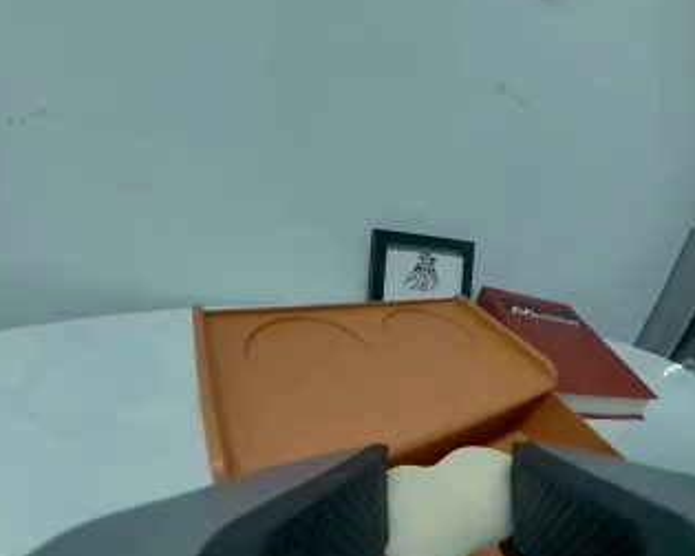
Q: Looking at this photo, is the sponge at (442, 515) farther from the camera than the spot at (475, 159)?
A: Nope
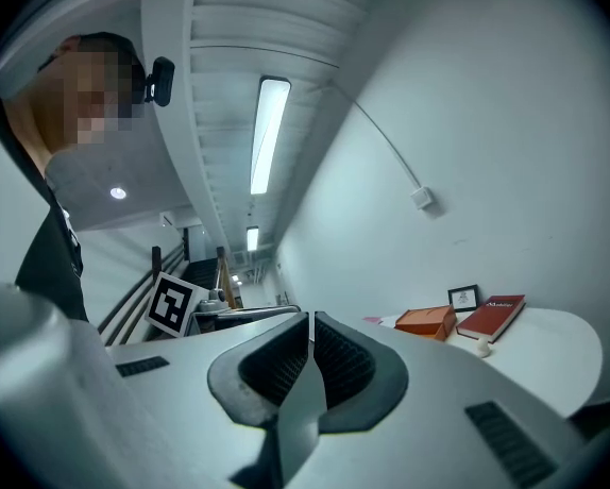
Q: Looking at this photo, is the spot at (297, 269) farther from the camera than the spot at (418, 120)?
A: Yep
